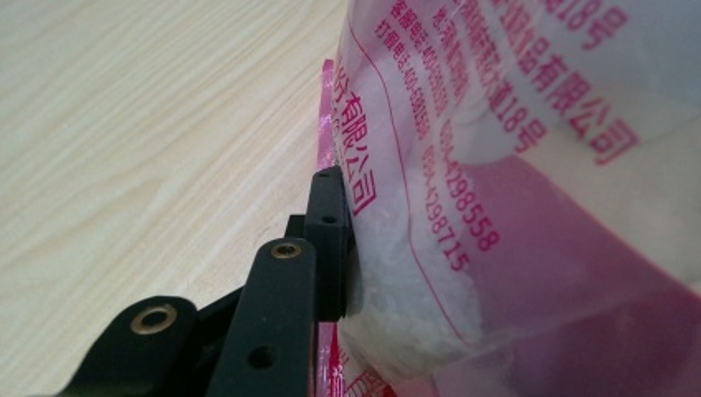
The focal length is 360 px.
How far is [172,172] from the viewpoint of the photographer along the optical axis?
0.16m

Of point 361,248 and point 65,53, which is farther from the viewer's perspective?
point 65,53

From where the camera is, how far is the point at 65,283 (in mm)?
138

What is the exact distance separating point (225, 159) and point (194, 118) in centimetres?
3.5

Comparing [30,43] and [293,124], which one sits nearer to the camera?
[293,124]

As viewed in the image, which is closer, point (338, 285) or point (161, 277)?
point (338, 285)

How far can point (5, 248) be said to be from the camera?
150mm

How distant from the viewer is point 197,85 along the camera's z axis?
191mm

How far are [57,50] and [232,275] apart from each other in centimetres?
21.1

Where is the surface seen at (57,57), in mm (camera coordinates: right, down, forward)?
(-183, -88, 223)

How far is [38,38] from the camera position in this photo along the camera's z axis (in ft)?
0.78

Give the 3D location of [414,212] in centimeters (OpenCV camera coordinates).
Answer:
(1.3, 0.3, 7.5)

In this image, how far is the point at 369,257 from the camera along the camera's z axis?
81 millimetres

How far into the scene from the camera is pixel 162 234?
14.4cm

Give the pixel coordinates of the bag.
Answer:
[511, 166]

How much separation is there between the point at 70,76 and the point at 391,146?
221mm

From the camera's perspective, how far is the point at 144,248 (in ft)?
0.47

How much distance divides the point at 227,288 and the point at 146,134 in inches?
3.83
